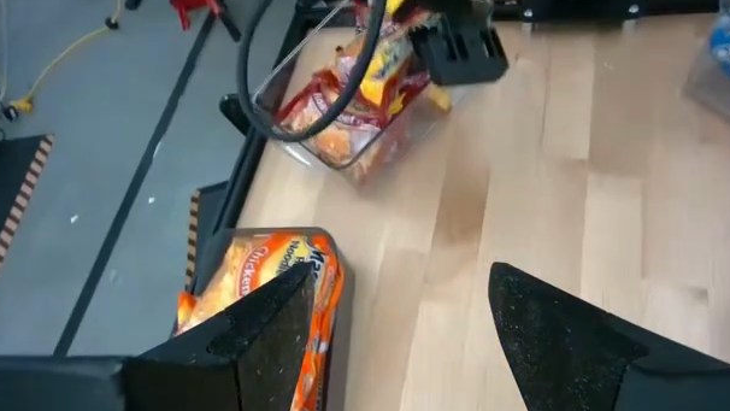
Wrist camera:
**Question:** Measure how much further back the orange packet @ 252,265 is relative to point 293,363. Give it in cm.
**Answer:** 24.7 cm.

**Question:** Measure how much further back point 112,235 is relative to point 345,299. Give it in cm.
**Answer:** 122.9 cm.

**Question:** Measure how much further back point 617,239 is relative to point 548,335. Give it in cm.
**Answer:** 28.9 cm.

